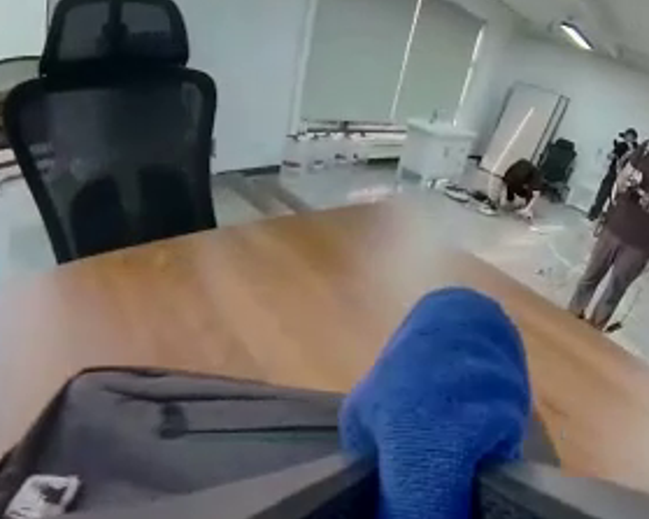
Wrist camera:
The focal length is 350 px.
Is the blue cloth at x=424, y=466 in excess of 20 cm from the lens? no
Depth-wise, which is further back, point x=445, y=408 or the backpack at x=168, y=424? the backpack at x=168, y=424
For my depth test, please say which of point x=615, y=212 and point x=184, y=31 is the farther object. point x=615, y=212
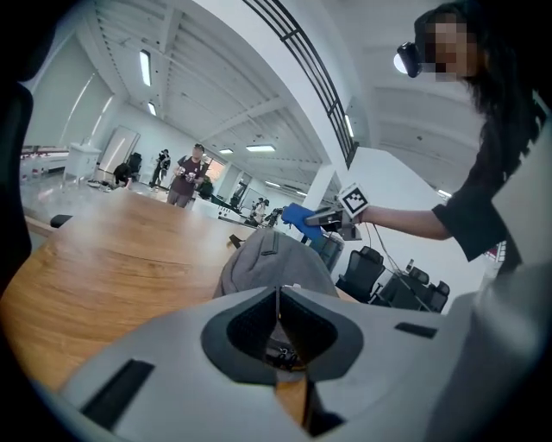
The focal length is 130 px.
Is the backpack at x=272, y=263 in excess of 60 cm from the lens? no
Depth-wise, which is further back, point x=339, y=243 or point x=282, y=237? point x=339, y=243
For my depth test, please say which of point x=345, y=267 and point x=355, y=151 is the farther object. point x=355, y=151
